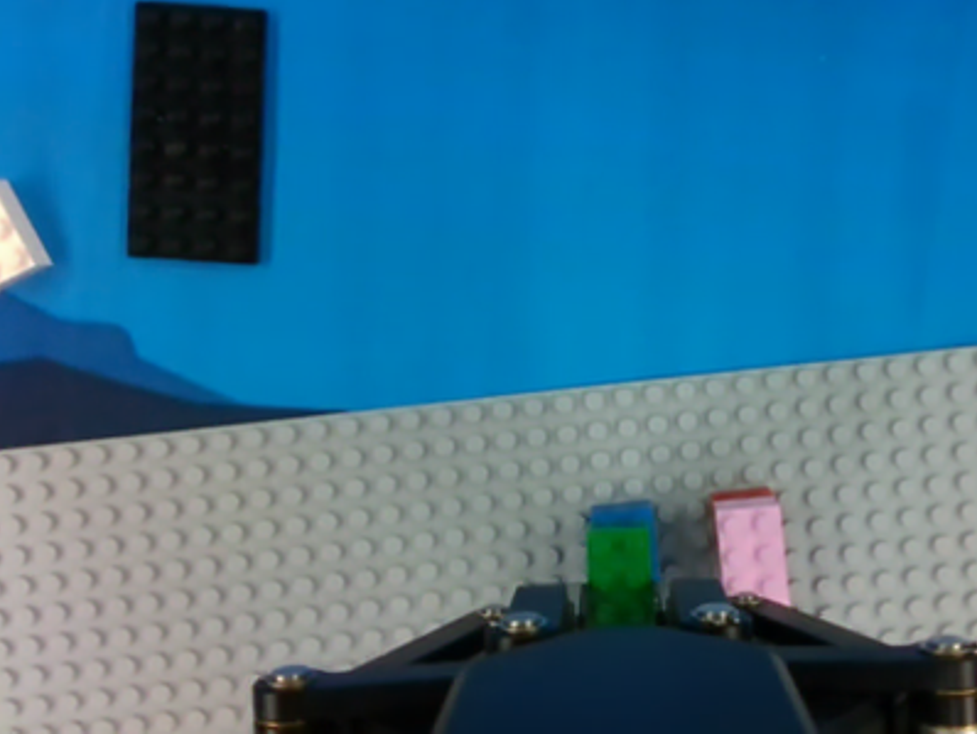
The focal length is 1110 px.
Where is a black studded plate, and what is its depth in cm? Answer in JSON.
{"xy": [197, 99], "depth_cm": 28.2}
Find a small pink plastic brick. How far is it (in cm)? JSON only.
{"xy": [749, 521], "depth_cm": 27.8}
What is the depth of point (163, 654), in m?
0.294
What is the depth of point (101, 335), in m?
0.288
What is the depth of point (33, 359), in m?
0.288
